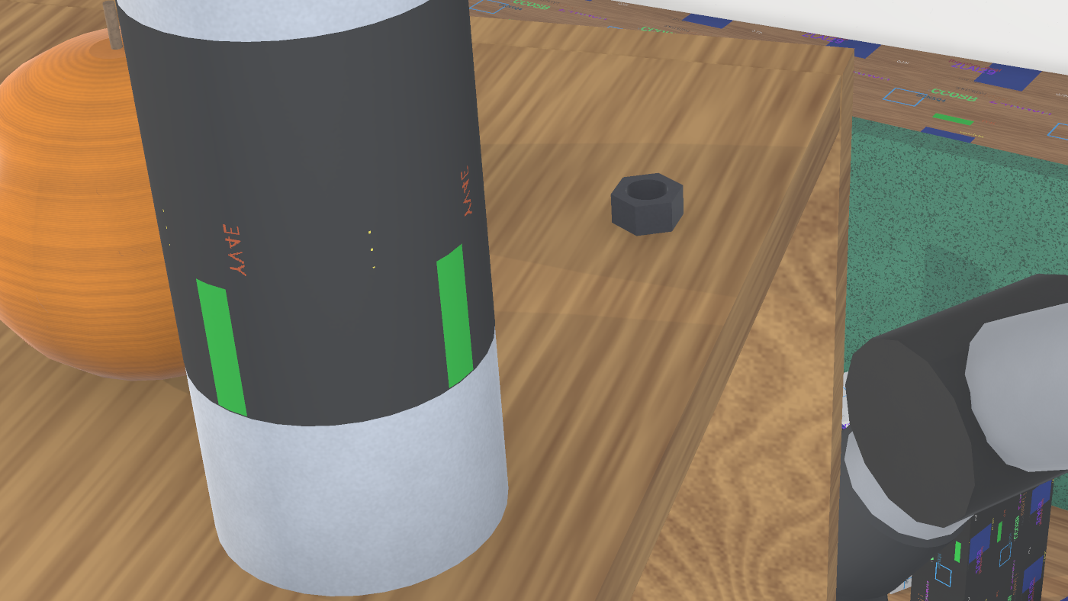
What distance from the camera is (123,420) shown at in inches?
16.21

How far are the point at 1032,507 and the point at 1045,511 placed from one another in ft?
0.063

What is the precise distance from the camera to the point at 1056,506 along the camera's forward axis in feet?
4.234

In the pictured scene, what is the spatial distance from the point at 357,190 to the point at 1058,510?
106.2cm

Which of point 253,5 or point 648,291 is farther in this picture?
point 648,291

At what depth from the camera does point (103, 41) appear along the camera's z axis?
1.317 ft

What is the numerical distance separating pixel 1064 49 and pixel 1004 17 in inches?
5.26

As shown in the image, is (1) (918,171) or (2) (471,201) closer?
(2) (471,201)

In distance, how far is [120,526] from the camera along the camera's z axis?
1.246 ft

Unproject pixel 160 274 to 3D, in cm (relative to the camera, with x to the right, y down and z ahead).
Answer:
(-7.6, -0.5, 38.2)

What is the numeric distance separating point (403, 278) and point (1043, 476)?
1.705ft

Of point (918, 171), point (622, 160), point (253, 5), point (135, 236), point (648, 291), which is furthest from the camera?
point (918, 171)

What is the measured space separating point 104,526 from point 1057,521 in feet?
3.304

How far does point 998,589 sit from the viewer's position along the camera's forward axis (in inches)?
44.28

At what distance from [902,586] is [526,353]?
854 mm

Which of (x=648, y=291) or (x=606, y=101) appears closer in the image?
(x=648, y=291)

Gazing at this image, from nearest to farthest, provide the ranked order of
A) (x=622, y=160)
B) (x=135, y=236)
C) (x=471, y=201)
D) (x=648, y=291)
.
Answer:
(x=471, y=201) < (x=135, y=236) < (x=648, y=291) < (x=622, y=160)

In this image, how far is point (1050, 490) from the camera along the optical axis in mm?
1126

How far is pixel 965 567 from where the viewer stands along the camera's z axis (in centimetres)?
108.5

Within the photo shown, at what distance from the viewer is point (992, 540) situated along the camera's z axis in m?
1.095

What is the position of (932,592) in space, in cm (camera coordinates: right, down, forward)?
(23.7, 17.4, 111.5)

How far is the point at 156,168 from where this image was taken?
0.324 m

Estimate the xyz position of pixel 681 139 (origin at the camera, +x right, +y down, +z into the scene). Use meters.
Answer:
(0.040, -0.044, 0.511)
